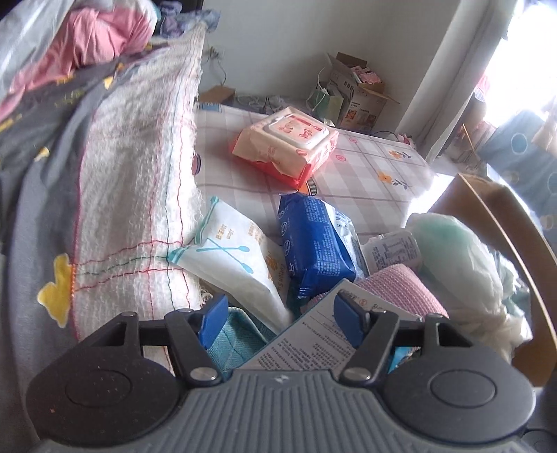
<question>Tell me which of the tied plastic bag @ 460,258 and the spot at pixel 265,46 is more distant from the lens.</question>
<answer>spot at pixel 265,46</answer>
<question>Is the checked mat @ 366,174 less than 300 millimeters out from the lens?</question>
<answer>no</answer>
<question>Please identify which of the white packet @ 230,254 and the blue packet @ 313,237 is nearest the camera.</question>
<answer>white packet</answer>
<question>the spot at pixel 111,306 or the red wipes pack @ 285,146 nearer to camera</question>
<answer>spot at pixel 111,306</answer>
